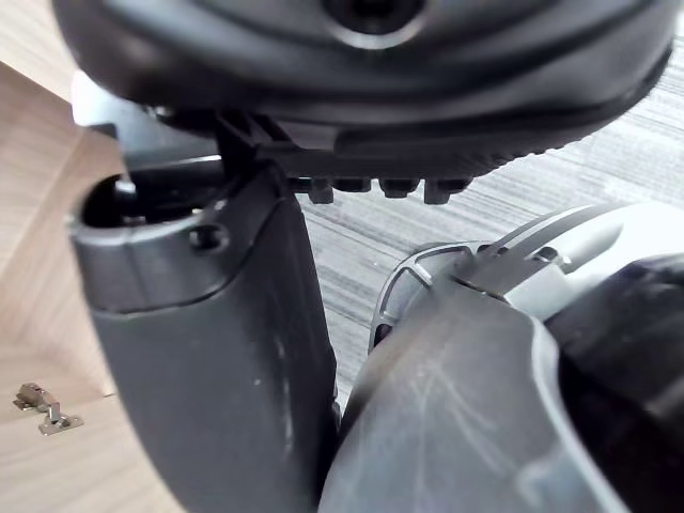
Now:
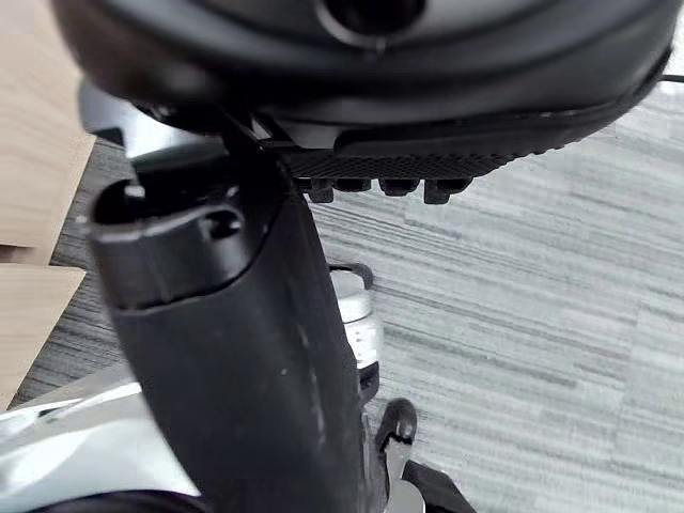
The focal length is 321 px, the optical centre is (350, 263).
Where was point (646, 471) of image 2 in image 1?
out of view
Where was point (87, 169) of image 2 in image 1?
hidden
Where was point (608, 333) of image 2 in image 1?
out of view
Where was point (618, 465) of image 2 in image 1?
out of view
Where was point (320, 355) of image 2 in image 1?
on the gripper
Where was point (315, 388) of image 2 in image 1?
on the gripper
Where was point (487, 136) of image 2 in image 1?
on the gripper
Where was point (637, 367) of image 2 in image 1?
out of view
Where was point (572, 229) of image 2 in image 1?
out of view
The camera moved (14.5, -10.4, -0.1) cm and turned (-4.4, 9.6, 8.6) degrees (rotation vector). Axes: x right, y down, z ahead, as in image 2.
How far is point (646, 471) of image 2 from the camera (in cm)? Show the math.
Match in image 1: out of view, so can't triangulate
Depth by eye ≈ 56.0 cm
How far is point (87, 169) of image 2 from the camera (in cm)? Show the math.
Match in image 1: hidden, so can't triangulate
Depth by eye ≈ 61.0 cm
